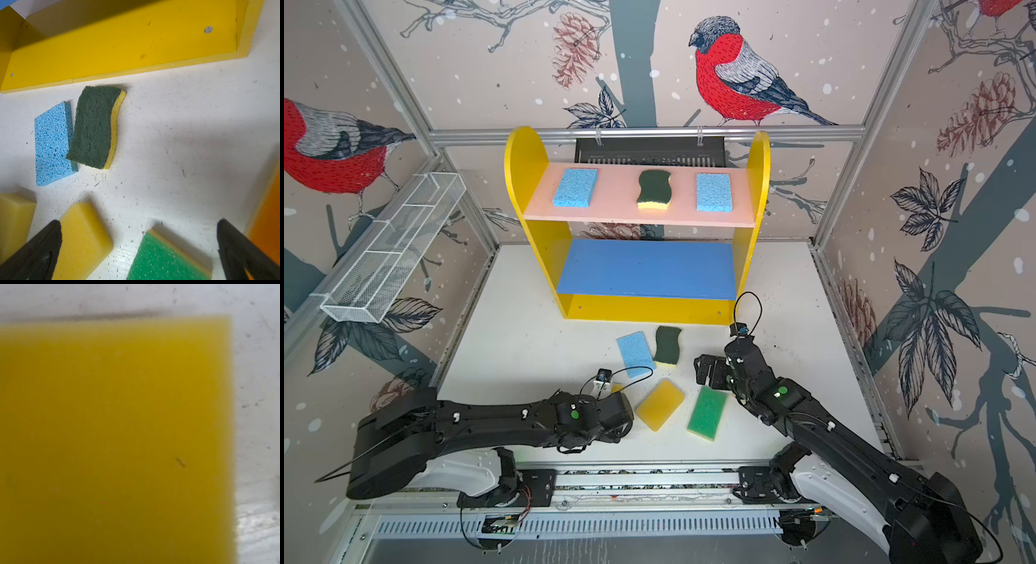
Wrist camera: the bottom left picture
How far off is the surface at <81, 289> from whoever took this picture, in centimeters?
Approx. 9.4 centimeters

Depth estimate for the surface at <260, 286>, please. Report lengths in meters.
Approx. 0.100 meters

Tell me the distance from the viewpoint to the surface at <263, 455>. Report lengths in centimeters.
Approx. 10.0 centimeters

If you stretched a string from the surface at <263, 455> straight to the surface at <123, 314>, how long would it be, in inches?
Approx. 2.7 inches

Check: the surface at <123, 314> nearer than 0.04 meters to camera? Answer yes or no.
No

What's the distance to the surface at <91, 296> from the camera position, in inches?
Approx. 3.7 inches

